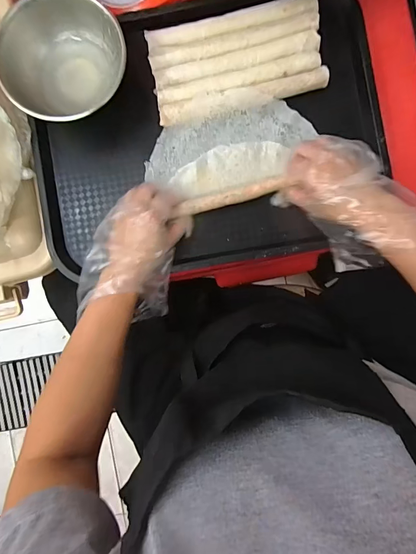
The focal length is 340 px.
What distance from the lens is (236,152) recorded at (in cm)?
45.4

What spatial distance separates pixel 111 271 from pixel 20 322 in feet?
2.96

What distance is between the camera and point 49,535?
0.22m

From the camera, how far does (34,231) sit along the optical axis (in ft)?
1.56

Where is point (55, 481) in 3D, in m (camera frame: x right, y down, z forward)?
(-0.129, 0.173, 0.291)

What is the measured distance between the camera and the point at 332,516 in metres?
0.17

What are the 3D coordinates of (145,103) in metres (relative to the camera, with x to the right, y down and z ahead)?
(-0.081, -0.228, 0.451)

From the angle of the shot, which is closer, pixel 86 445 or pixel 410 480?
pixel 410 480

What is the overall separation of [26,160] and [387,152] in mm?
463

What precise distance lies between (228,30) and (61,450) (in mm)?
513

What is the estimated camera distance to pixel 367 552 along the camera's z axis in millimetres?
156

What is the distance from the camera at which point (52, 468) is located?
0.29 m

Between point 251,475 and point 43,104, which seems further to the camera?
point 43,104

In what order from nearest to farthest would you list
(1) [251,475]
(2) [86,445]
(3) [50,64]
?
(1) [251,475], (2) [86,445], (3) [50,64]

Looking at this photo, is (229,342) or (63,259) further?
(63,259)

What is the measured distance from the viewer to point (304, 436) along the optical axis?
0.722 ft

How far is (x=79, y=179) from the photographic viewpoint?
1.533ft

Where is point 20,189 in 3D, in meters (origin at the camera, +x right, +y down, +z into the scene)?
(-0.245, -0.114, 0.450)

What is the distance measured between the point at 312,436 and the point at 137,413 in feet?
1.02

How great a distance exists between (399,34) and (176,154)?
33.1cm

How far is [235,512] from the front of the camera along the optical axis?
0.609 feet

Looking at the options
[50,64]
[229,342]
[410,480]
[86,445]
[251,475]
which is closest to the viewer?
[410,480]

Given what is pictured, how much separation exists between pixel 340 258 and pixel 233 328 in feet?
0.48
